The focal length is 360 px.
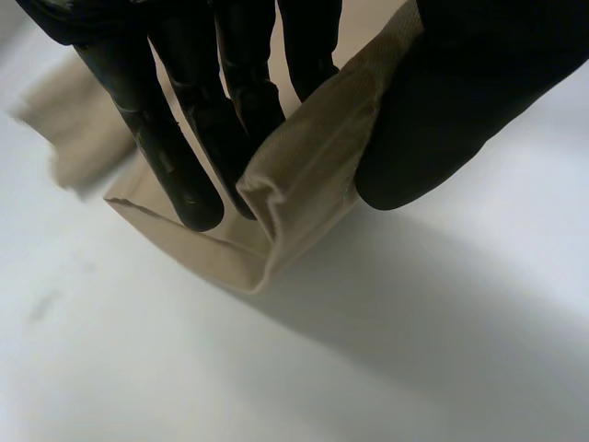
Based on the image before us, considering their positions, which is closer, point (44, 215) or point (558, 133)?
point (558, 133)

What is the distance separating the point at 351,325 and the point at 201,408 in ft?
0.345

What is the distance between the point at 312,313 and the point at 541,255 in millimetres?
134

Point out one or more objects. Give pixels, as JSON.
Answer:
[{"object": "tan cloth", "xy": [304, 175]}]

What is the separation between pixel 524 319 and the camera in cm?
19.2

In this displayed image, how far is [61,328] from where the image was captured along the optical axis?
0.866 feet

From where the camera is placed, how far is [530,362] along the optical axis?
18.4cm

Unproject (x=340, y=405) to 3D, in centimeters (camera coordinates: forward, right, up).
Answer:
(20.0, 2.5, -10.1)

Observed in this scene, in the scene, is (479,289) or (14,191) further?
(14,191)

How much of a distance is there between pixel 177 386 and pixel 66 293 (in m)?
0.121

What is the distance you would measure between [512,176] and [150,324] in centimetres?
25.3

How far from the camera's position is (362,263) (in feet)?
0.738

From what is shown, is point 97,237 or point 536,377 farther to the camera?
point 97,237

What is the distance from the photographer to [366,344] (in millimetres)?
208

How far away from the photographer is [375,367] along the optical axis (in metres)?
0.202

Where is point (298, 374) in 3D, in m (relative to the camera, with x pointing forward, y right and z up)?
(0.211, 0.002, -0.088)

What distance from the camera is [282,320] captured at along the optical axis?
8.87 inches

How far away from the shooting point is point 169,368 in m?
0.234
